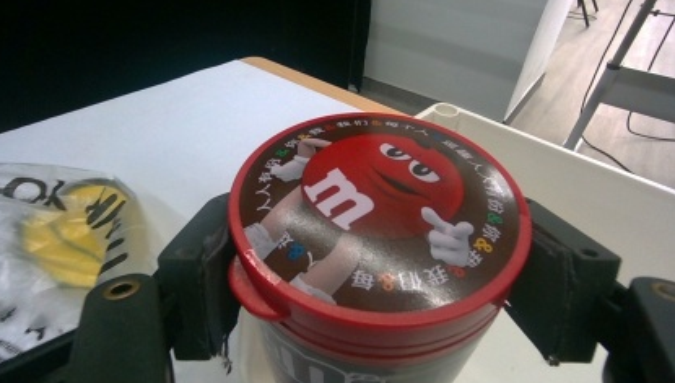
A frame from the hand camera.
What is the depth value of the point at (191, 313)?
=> 6.2 centimeters
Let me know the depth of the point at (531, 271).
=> 7.1 centimeters
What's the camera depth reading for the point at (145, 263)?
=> 17.2 centimeters
